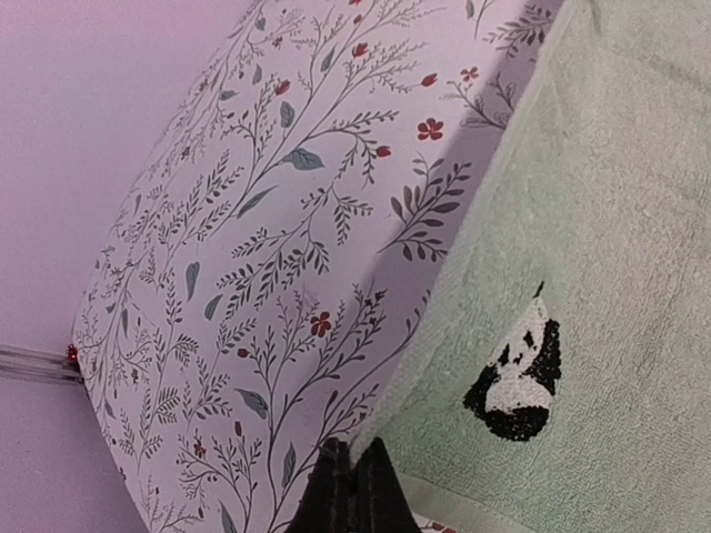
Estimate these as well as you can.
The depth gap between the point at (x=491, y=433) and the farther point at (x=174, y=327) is 137 mm.
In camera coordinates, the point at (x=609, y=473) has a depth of 116 mm.
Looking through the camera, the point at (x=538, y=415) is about 138 mm away.
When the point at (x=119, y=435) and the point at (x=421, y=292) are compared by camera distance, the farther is the point at (x=119, y=435).
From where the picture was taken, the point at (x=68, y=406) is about 376 mm away.
